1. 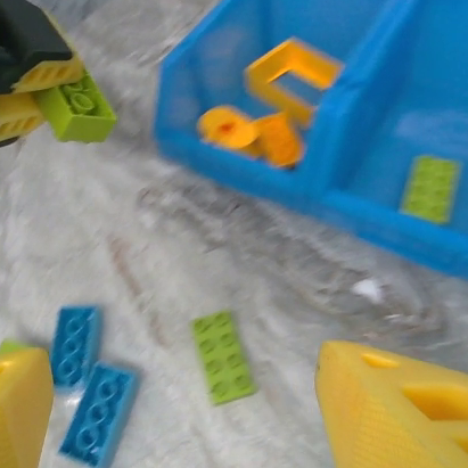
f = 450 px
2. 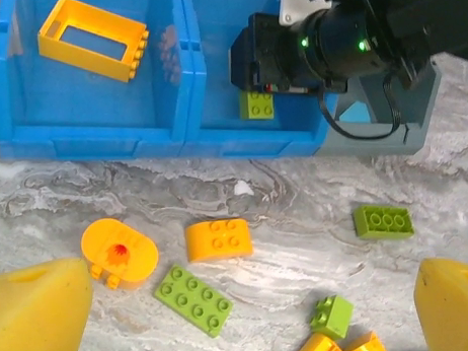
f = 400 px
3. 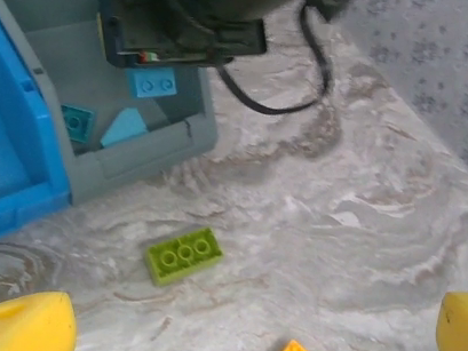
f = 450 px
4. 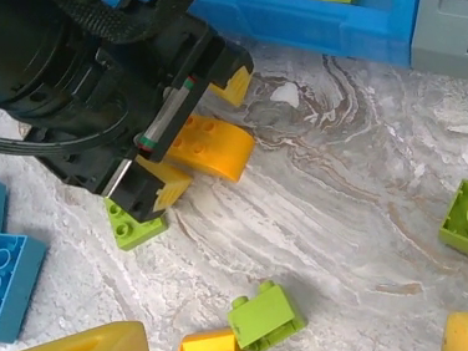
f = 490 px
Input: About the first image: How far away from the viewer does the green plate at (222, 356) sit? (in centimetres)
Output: 32.5 centimeters
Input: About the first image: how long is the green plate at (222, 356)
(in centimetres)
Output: 6.3 centimeters
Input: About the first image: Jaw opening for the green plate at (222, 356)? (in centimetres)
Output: 3.2 centimeters
